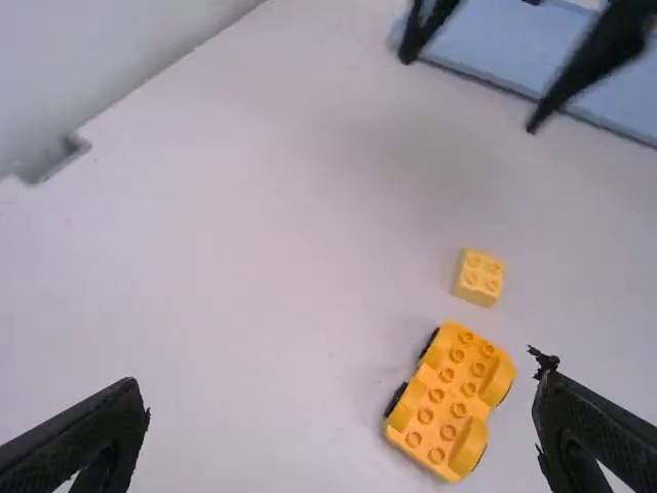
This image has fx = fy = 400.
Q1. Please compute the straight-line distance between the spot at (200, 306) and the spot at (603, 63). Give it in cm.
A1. 29.2 centimetres.

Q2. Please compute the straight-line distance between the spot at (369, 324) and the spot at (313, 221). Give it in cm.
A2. 10.6 centimetres.

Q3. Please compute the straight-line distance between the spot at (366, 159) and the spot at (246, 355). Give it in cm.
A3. 22.6 centimetres.

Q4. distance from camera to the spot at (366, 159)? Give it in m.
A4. 0.405 metres.

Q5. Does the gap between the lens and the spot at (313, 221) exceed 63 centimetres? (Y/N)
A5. N.

